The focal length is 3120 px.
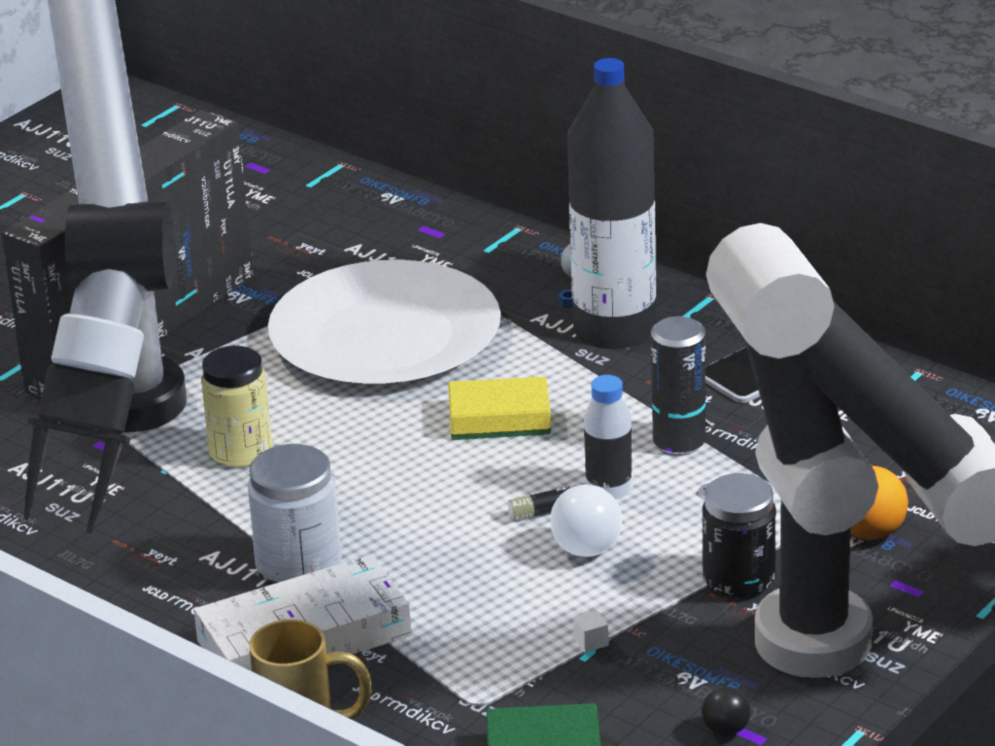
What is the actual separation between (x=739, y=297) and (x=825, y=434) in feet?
0.566

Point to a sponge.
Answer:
(499,408)

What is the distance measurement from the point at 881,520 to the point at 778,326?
411mm

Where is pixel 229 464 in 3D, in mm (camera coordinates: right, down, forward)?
(-266, 91, 3099)

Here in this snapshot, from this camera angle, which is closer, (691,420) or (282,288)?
(691,420)

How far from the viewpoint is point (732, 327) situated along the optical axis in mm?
3293

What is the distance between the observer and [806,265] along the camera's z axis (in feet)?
8.472

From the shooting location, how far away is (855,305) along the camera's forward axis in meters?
3.299

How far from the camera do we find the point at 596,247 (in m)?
3.204

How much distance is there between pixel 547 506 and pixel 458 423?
0.535ft

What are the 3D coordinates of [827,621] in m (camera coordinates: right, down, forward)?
(0.295, 0.222, 2.785)

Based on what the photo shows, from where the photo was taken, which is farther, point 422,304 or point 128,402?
point 422,304

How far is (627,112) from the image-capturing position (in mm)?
3143

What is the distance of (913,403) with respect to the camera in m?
2.652

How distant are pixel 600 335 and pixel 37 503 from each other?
0.615 metres

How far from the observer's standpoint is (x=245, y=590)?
115.72 inches

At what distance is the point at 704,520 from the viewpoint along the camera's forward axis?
2.868m

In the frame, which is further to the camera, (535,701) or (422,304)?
(422,304)

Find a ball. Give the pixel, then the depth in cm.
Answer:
(586, 521), 291.5 cm
